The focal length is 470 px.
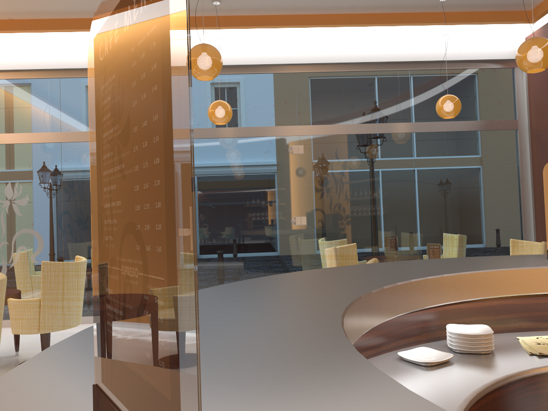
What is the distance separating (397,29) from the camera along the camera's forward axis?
21.4ft

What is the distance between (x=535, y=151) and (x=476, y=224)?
50.8 inches

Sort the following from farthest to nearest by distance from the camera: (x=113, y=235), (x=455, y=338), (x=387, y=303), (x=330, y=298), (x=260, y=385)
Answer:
(x=455, y=338) → (x=387, y=303) → (x=330, y=298) → (x=260, y=385) → (x=113, y=235)

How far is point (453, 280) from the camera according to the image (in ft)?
5.33

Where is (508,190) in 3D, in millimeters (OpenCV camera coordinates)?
(3351, -218, 6793)

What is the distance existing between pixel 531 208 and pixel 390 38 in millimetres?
3123

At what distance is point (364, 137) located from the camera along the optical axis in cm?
673

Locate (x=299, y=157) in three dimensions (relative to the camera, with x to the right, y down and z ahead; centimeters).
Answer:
(36, -67, 668)

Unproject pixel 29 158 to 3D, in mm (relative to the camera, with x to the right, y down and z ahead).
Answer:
(-3359, -651, 6524)

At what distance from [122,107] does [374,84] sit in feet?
22.2

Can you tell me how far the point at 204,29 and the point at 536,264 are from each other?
549 cm

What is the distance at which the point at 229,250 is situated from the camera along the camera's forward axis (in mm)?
6593

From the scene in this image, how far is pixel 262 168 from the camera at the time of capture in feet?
21.8

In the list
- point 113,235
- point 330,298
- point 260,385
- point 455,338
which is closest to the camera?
point 113,235

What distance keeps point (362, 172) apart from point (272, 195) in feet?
4.34

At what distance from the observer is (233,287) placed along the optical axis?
57.9 inches

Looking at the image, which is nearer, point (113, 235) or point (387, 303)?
point (113, 235)

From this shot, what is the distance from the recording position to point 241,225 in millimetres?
6616

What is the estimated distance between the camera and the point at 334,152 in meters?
6.71

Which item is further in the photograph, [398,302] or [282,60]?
[282,60]

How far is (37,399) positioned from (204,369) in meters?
0.20

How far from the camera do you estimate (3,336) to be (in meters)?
5.86

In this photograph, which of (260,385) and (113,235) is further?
(260,385)
